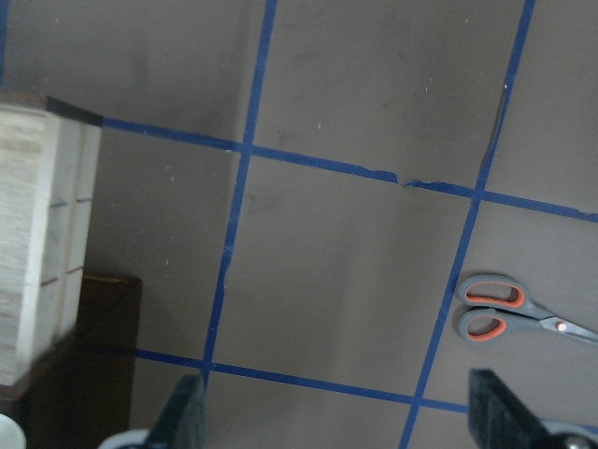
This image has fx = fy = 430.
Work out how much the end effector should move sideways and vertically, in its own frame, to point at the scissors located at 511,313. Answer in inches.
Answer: Right 8.5 inches, down 2.8 inches
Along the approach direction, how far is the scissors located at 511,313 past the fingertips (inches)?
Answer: Approx. 12.3 inches
